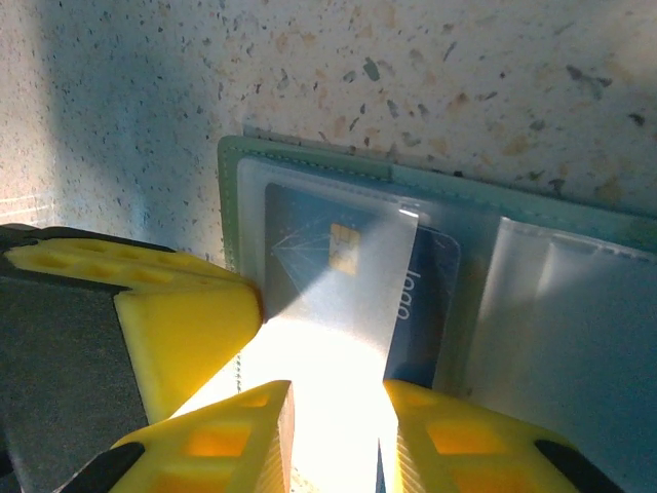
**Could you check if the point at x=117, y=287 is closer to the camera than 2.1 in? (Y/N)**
N

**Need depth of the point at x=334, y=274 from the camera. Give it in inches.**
3.9

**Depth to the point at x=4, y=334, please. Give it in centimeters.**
8.6

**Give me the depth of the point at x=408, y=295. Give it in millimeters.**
85

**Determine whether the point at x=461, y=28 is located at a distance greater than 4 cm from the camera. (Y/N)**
Y

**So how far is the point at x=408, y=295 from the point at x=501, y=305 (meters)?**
0.018

